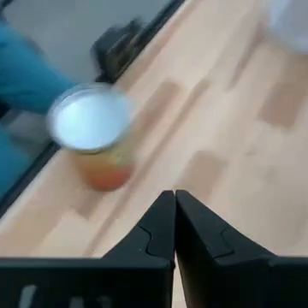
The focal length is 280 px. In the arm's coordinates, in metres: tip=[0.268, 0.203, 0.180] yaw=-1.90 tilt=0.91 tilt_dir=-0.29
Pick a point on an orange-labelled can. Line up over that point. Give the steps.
Orange-labelled can: pixel (94, 135)
Spot straight below the gripper: (167, 274)
Offset right in the image: about -0.059 m
Offset up in the image: about 0.094 m
Image right, in the arm's axes = (cos(yaw), sin(yaw)) = (cos(-1.90), sin(-1.90)) = (-0.323, -0.946)
Image up, in the arm's axes = (-sin(yaw), cos(yaw)) = (0.946, -0.323)
Move = offset right * image right + offset up * image up = -0.059 * (-0.323, -0.946) + 0.094 * (0.946, -0.323) = (0.108, 0.025) m
New position = tip + move = (0.268, 0.203) + (0.108, 0.025) = (0.376, 0.228) m
Distance to move = sqrt(0.108^2 + 0.025^2) = 0.111 m
Lined up already (within 0.02 m)? 0.111 >= 0.02, so no
